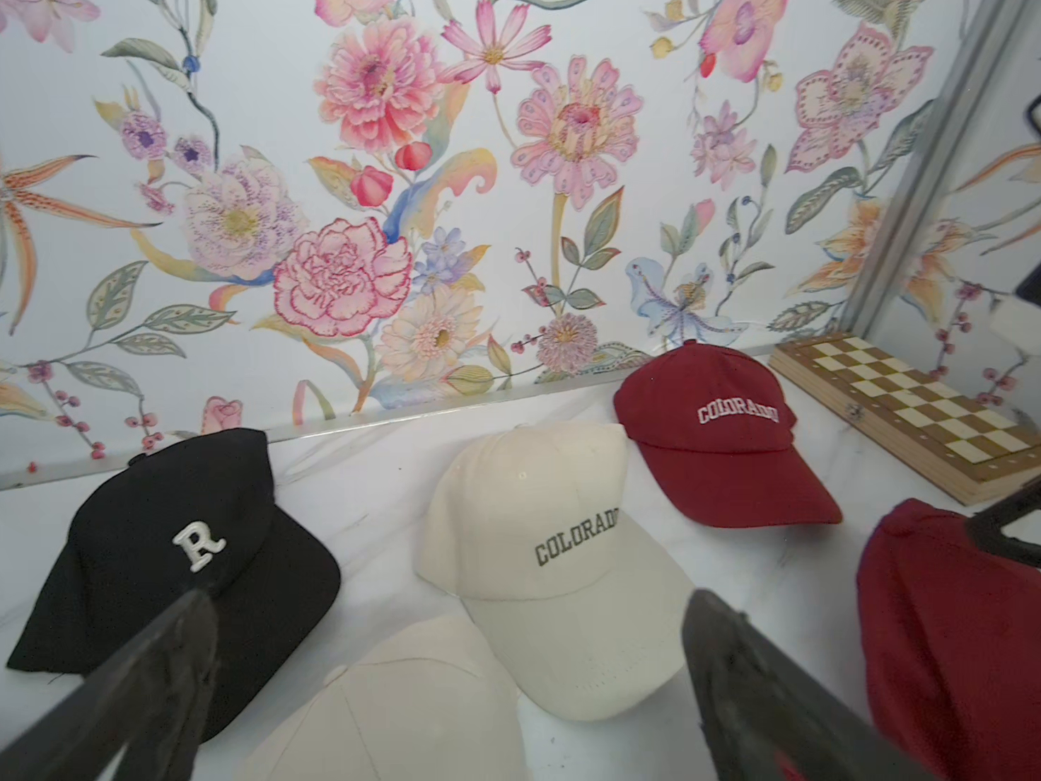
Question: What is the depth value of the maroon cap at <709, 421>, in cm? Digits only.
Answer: 47.9

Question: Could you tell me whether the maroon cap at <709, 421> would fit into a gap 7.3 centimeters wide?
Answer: No

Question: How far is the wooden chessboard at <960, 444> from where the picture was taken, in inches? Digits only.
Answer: 18.9

